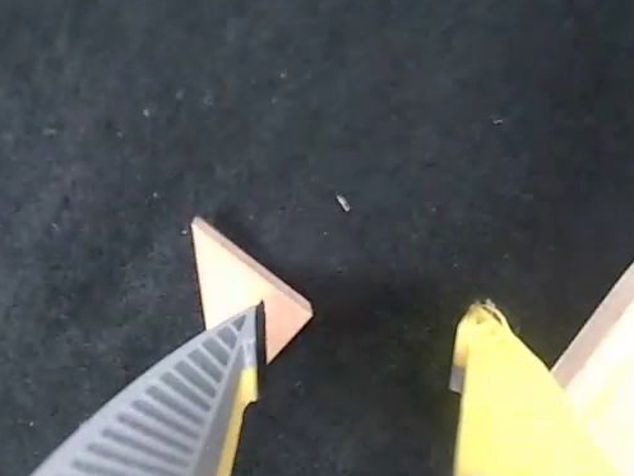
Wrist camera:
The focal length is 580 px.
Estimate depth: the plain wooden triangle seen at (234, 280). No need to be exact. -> Approximately 0.13m.
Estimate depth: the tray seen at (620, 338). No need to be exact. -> Approximately 0.15m.
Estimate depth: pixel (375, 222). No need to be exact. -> Approximately 0.14m.
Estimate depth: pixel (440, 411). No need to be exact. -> Approximately 0.15m.
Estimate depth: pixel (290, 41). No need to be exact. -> Approximately 0.13m.
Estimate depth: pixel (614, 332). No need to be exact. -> Approximately 0.15m.
